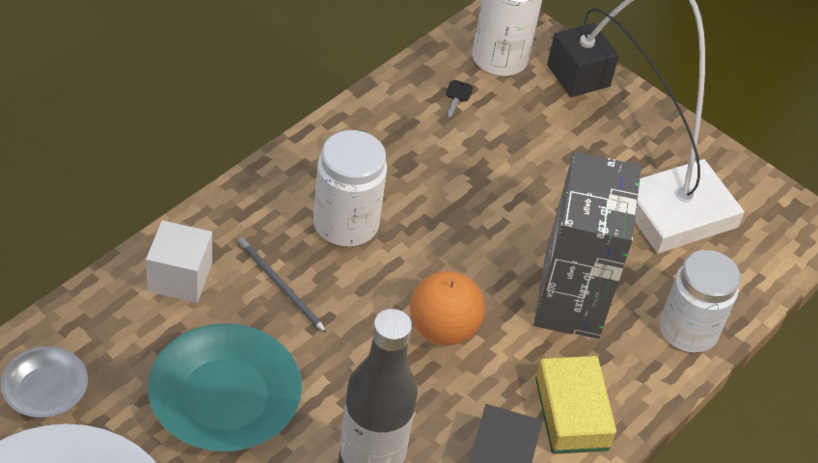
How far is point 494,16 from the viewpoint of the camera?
1707 millimetres

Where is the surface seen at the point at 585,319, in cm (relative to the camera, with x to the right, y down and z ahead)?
(17.4, 8.7, 152.4)

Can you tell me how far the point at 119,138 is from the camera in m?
2.65

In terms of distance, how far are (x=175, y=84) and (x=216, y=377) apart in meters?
1.36

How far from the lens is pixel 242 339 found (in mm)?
1485

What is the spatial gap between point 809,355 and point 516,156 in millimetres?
1006

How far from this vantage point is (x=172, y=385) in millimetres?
1448

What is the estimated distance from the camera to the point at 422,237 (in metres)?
1.61

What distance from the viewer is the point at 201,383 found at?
146.0cm

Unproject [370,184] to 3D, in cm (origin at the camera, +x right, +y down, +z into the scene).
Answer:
(-3.8, -4.6, 152.2)

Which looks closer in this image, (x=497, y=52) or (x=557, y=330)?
(x=557, y=330)

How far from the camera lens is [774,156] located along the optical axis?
2.78 m

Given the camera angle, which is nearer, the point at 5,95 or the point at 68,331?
the point at 68,331

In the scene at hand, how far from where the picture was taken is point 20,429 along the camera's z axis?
141.2 centimetres

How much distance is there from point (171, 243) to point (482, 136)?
393 millimetres

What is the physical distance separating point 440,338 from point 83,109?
4.501ft

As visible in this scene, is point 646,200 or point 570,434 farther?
point 646,200
